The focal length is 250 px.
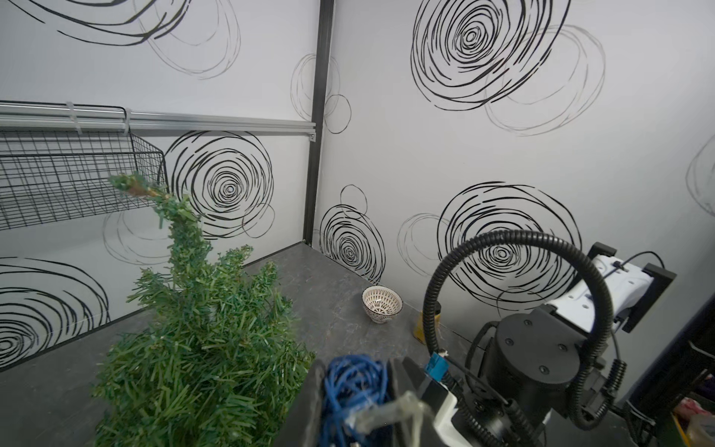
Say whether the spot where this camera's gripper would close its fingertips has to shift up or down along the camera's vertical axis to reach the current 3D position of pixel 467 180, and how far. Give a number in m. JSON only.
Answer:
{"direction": "up", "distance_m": 0.163}

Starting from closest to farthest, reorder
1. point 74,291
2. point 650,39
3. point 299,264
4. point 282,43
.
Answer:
point 650,39 → point 74,291 → point 282,43 → point 299,264

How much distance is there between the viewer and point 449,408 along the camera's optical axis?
18.7 centimetres

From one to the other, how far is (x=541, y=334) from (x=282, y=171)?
0.812 metres

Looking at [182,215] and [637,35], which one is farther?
[637,35]

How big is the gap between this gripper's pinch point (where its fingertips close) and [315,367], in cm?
1.7

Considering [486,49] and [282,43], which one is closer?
[486,49]

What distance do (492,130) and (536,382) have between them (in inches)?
21.79

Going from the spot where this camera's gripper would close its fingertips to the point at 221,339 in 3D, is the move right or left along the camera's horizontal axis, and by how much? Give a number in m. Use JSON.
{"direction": "left", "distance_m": 0.106}

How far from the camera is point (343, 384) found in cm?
8.2

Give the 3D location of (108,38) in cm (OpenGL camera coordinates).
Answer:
(-44.0, 31.5, -44.7)

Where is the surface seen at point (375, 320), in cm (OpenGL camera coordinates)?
(5.7, -24.0, -68.1)

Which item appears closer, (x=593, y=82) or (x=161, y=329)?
(x=161, y=329)

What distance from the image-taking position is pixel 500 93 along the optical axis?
0.568 meters

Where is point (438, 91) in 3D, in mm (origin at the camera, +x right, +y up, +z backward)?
(216, 325, -644)

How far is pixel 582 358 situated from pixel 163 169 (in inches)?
30.40

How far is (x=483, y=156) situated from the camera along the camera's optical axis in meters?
0.618

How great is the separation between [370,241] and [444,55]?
21.66 inches

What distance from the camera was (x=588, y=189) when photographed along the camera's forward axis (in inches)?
20.41

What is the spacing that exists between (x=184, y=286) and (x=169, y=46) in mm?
572

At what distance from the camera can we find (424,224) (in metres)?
0.754

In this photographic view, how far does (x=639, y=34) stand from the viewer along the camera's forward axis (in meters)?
0.434

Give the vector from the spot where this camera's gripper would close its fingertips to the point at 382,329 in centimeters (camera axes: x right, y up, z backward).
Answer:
(7.4, -20.9, -58.0)

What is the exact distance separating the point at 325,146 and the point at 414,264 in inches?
19.67

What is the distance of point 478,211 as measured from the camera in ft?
2.148

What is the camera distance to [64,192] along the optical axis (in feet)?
1.544

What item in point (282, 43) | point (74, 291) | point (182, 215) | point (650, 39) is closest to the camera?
point (182, 215)
